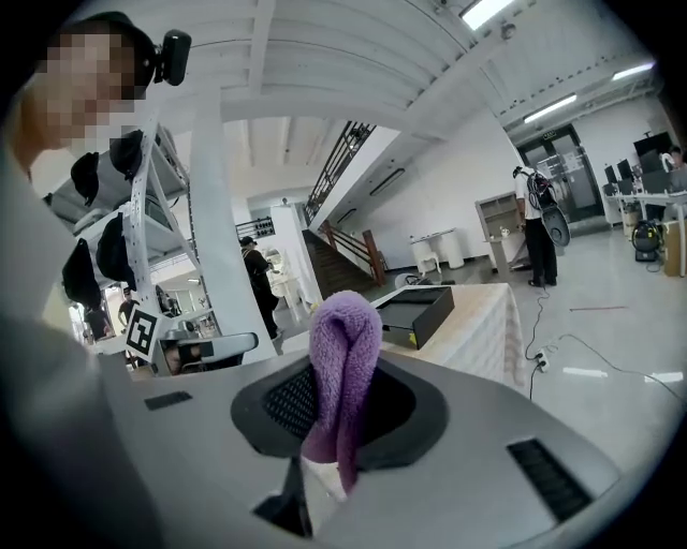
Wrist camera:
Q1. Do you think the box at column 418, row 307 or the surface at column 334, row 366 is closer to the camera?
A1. That would be the surface at column 334, row 366.

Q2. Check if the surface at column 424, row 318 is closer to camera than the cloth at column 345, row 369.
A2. no

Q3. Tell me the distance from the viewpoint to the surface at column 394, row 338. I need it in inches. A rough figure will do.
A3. 17 inches from the camera.

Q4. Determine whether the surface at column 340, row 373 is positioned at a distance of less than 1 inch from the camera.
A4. no

